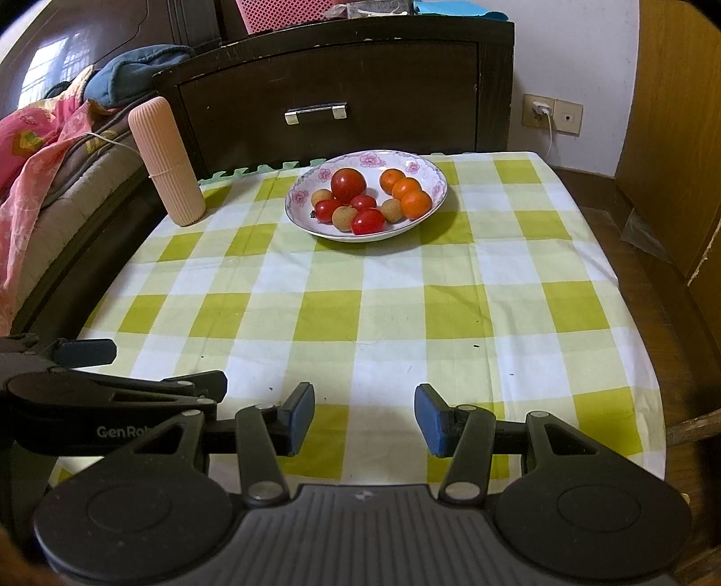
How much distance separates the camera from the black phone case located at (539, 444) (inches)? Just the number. Black phone case not visible.
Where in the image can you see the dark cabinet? (343, 86)
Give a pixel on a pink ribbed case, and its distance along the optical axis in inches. (167, 162), 13.7 inches
